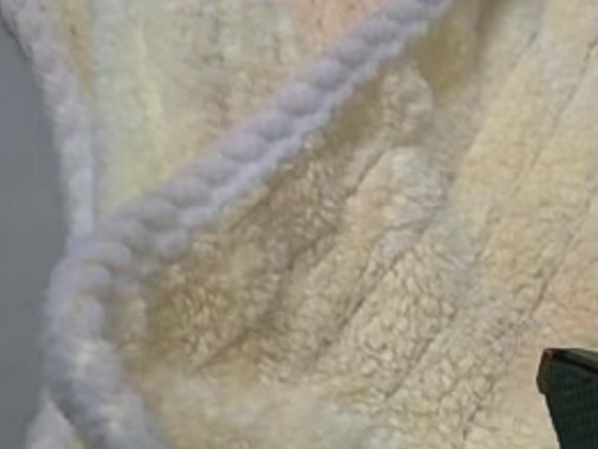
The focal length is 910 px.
From where the picture was taken, pixel (498, 363) is about 0.138 m away.
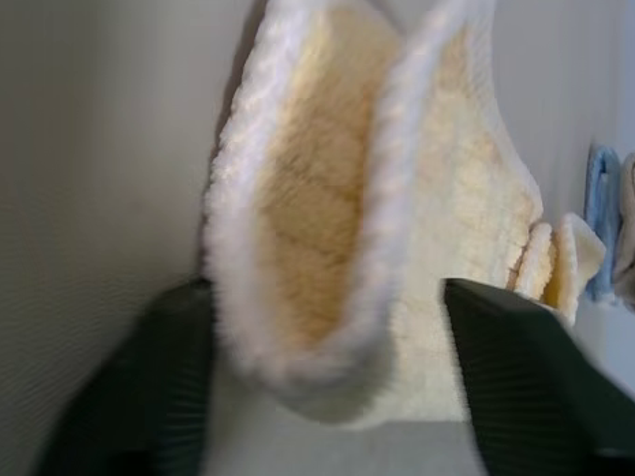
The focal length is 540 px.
From where the picture was taken, pixel (232, 317) is about 0.091 m away.
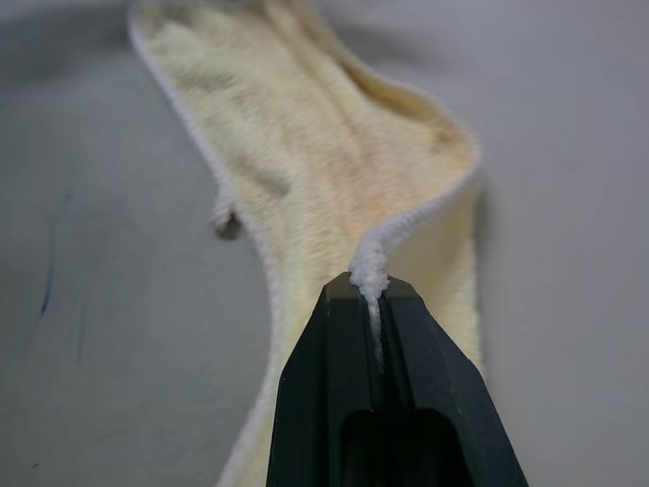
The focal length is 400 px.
From where the picture was taken, pixel (240, 347) is about 0.184 m away.
